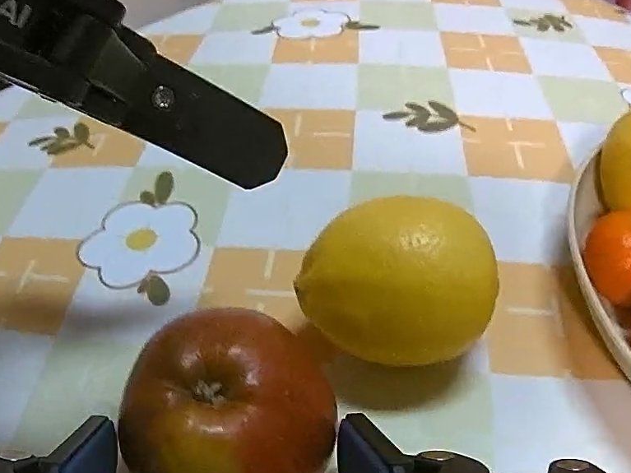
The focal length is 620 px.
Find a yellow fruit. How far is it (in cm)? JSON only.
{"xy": [399, 277], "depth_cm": 17.0}
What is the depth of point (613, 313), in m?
0.19
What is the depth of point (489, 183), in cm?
26.0
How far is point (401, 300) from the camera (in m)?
0.17
